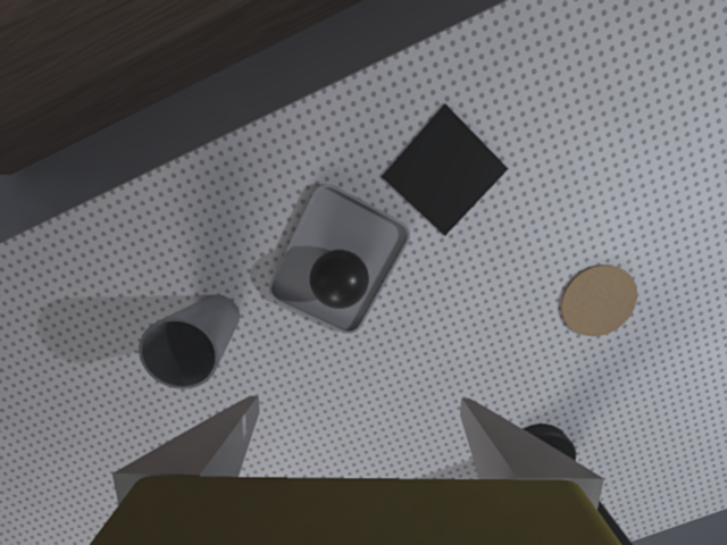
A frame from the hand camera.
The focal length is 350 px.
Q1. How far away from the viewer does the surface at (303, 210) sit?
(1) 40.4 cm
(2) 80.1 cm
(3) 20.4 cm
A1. 1

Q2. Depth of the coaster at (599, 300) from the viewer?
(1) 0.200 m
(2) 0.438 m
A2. 2

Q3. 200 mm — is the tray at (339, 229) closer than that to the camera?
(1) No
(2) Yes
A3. 1

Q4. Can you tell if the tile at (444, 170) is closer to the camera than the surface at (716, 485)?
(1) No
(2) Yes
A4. 2

